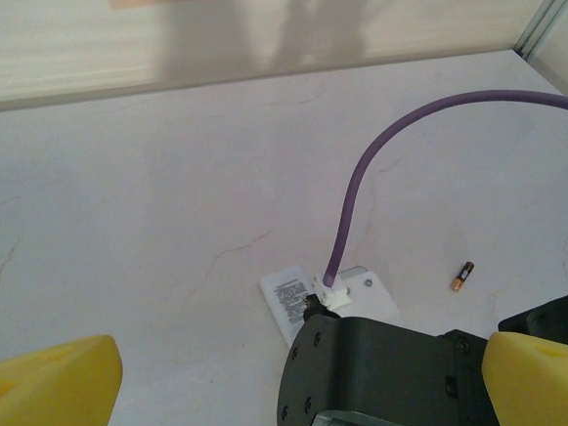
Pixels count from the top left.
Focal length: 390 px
[request] Estimate the true distance between the spot at (548,226) and the spot at (379,88). Roughly is fine. Spell it out.
[reply] Three hundred thirty-one millimetres.
[request] Estimate how far from the lens the spot at (554,6) is. Roughly is fine. Spell it out.
[reply] Seven hundred thirty-three millimetres.
[request] Tell me the distance from the viewpoint to the spot at (408,140). Roughly is fine. Spell it out.
[reply] Five hundred seventy-five millimetres.
[request] Which is nearest the camera out of the spot at (379,88) and the spot at (548,226)?
[reply] The spot at (548,226).
[request] Which lies at the greater depth: the spot at (108,35) or the spot at (465,309)?
[reply] The spot at (108,35).
